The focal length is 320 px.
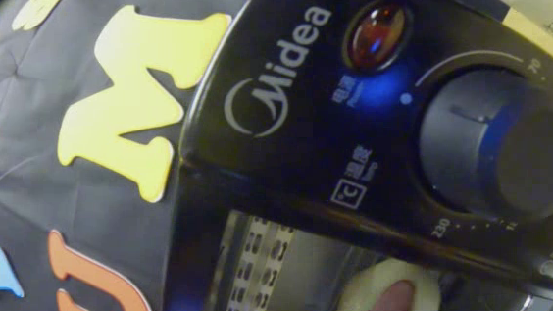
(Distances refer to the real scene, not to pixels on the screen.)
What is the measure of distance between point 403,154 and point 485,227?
3.2 centimetres

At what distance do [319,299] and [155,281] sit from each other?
0.354 meters

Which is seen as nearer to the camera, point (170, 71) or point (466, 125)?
point (466, 125)

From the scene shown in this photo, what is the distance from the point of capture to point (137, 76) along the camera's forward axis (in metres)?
0.517

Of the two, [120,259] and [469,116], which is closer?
[469,116]

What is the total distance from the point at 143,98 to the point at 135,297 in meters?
0.447

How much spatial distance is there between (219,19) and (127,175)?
1.092 ft

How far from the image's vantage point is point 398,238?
65mm

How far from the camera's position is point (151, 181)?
0.534m

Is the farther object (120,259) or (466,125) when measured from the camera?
(120,259)

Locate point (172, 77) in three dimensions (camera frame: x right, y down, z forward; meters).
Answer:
(-0.187, -0.158, 0.511)

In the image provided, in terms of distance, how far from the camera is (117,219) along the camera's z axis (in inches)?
21.56

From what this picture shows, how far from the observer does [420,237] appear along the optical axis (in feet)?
0.210

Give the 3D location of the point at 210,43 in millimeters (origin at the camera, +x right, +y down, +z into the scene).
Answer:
(-123, -215, 492)

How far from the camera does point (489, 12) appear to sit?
1.332 feet

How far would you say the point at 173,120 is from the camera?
517mm

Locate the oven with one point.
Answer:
[376,165]

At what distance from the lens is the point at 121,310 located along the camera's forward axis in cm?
58.7
